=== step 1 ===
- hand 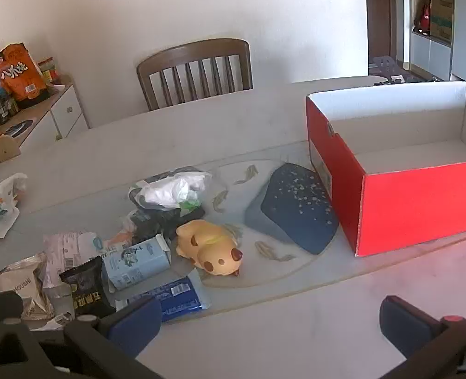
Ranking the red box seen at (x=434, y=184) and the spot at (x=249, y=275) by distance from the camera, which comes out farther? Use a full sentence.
Looking at the red box seen at (x=434, y=184) and the spot at (x=249, y=275), the one further back is the spot at (x=249, y=275).
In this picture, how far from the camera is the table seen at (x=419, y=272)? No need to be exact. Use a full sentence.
The estimated depth of the table seen at (x=419, y=272) from the camera is 32 cm.
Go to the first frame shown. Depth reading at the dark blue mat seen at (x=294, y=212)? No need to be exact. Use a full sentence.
The dark blue mat seen at (x=294, y=212) lies at roughly 43 cm from the camera.
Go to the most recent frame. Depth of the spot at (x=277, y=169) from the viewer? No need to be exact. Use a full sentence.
The spot at (x=277, y=169) has a depth from the camera of 52 cm.
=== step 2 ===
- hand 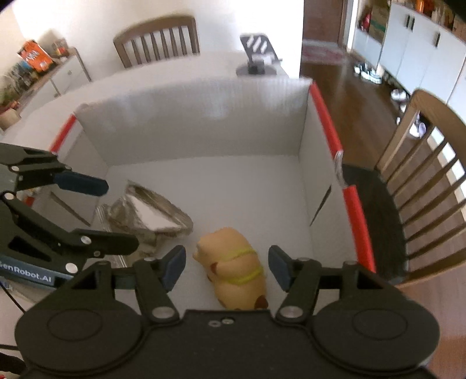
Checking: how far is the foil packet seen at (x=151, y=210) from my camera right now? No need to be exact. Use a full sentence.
Relative to the camera, the foil packet seen at (x=151, y=210) sits at a depth of 20 cm.
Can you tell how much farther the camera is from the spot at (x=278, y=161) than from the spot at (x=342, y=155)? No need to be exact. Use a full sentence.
How much farther the spot at (x=278, y=161) is than the spot at (x=342, y=155) from the camera: 13 cm.
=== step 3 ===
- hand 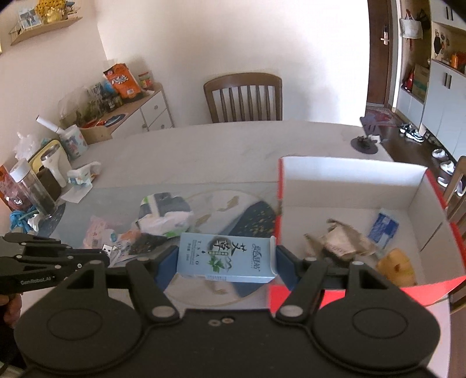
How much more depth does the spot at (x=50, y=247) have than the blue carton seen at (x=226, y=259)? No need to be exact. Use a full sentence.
The additional distance from the camera to the spot at (x=50, y=247), beyond the blue carton seen at (x=226, y=259), is 6 cm.
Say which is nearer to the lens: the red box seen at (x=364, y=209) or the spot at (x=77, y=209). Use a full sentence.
Of the red box seen at (x=364, y=209) and the spot at (x=77, y=209), the lower depth value goes to the red box seen at (x=364, y=209).
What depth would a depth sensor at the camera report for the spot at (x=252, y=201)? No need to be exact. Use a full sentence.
The z-distance from the camera to the spot at (x=252, y=201) is 43 cm.
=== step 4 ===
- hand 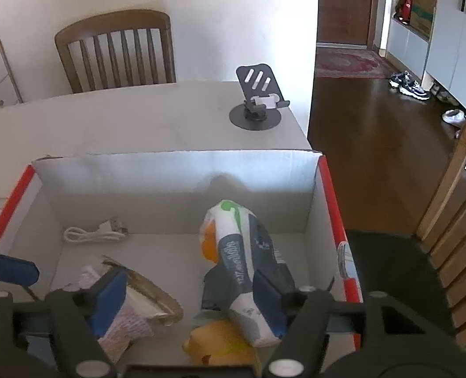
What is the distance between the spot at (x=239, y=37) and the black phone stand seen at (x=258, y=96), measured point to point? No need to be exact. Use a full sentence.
Taking depth into account, the spot at (x=239, y=37) and the black phone stand seen at (x=258, y=96) are 85 cm apart.
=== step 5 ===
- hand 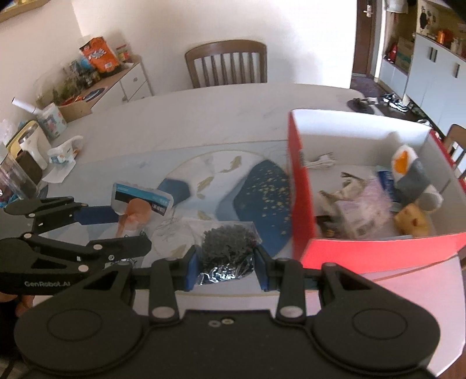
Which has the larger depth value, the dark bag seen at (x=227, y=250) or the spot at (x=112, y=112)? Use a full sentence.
Comparing how far the dark bag seen at (x=227, y=250) and the spot at (x=112, y=112) are from the camera, the farther is the spot at (x=112, y=112).
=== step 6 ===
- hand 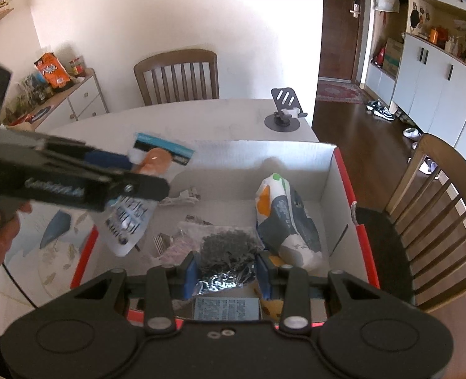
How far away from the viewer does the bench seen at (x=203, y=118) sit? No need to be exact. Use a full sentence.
From the lens, the bench seen at (x=203, y=118) is about 55 cm away.
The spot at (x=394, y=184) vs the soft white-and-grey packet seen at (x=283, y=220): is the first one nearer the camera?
No.
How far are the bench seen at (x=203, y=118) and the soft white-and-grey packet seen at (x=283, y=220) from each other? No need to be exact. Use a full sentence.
Between the bench seen at (x=203, y=118) and the soft white-and-grey packet seen at (x=283, y=220), the distance is 40 cm.
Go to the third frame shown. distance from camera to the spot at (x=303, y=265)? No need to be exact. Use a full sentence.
Measured from the camera, the spot at (x=303, y=265) is 10 cm away.
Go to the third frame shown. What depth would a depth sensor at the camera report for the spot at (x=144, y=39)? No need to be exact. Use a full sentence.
The camera is separated from the spot at (x=144, y=39) by 98 cm.
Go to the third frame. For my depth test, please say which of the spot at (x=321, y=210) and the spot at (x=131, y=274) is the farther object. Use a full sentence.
Out of the spot at (x=321, y=210) and the spot at (x=131, y=274), the one further from the camera is the spot at (x=321, y=210).
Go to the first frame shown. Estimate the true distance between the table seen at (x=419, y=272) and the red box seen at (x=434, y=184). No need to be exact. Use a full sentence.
The distance of the table seen at (x=419, y=272) from the red box seen at (x=434, y=184) is about 10 cm.
